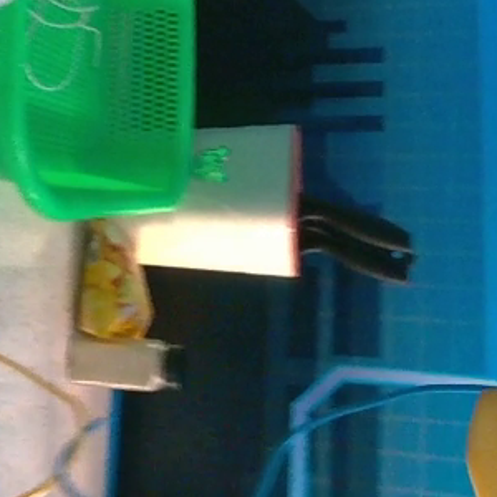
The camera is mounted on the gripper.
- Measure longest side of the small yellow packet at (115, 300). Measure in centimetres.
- around 11.1cm
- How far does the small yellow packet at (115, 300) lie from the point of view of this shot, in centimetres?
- around 59.7cm
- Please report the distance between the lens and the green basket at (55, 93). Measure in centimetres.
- around 56.0cm
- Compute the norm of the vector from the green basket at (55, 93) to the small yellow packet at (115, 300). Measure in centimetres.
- around 19.6cm
